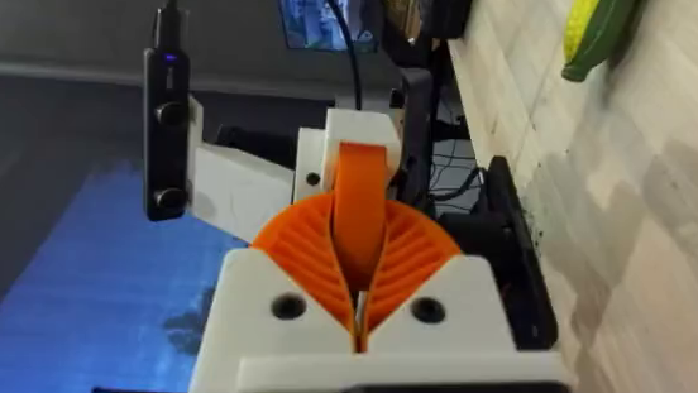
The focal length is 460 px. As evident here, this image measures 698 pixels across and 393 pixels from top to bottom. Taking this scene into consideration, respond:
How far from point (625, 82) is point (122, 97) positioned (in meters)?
3.089

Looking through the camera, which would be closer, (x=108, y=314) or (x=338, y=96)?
(x=108, y=314)

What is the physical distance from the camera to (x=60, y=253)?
2.283 m

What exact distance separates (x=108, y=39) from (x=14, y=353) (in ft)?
5.858

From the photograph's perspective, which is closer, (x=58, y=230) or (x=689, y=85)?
(x=689, y=85)

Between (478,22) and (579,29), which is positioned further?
(478,22)

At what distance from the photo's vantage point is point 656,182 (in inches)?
9.92

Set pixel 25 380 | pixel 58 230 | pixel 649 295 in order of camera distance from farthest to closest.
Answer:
pixel 58 230, pixel 25 380, pixel 649 295

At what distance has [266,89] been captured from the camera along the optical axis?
295.0 centimetres

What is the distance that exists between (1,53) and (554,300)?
11.624ft

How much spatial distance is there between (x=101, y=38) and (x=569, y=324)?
122.11 inches

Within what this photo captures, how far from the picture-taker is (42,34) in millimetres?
2745

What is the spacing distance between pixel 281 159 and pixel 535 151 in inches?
8.72

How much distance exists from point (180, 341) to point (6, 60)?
2.202m

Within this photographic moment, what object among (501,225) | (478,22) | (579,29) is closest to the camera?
(579,29)

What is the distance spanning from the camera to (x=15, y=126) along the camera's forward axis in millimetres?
2723

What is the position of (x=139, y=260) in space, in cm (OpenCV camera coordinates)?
(-102.8, 31.6, 227.5)

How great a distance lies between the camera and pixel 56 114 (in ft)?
9.144

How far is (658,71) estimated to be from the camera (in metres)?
0.256

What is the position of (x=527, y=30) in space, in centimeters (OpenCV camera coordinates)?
(17.1, -15.9, 43.9)

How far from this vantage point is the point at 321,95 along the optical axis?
2960 millimetres

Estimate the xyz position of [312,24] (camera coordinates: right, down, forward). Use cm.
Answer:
(-12.0, -57.2, 151.1)

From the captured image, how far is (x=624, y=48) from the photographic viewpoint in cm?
28.7
